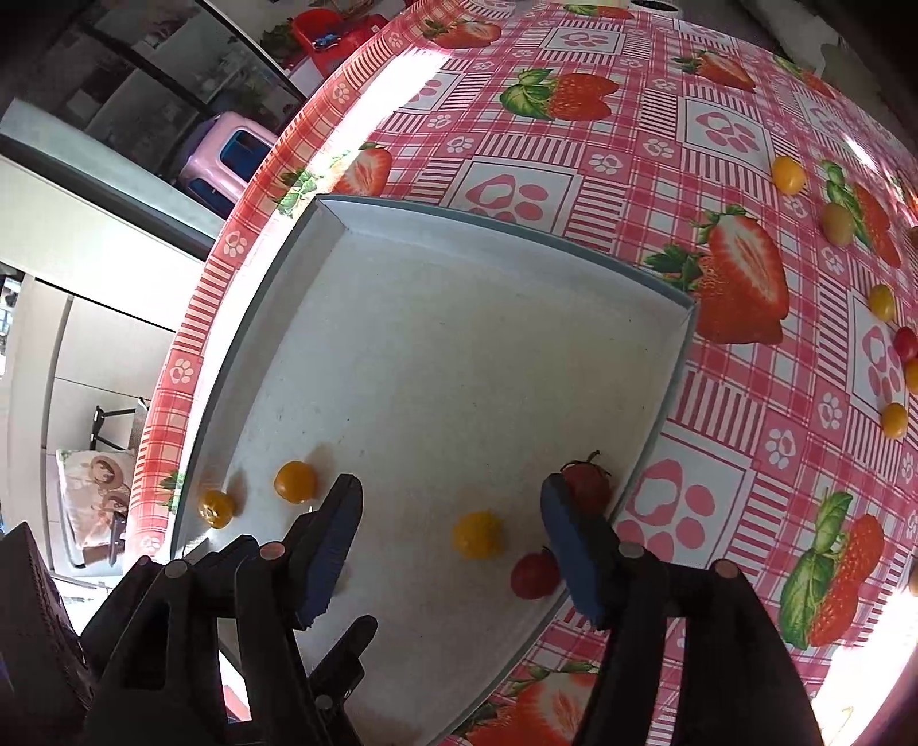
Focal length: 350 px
For the log: distance between the yellow cherry tomato at <476, 535> and the shallow white tray at <438, 356>, in inches?

It's about 3.2 in.

Find the distance between the yellow cherry tomato at <476, 535> and the camera. In inches, please.

About 5.2 in from the camera.

Could you tell me whether the yellow cherry tomato at <476, 535> would fit into a gap 0.4 in wide?

nope

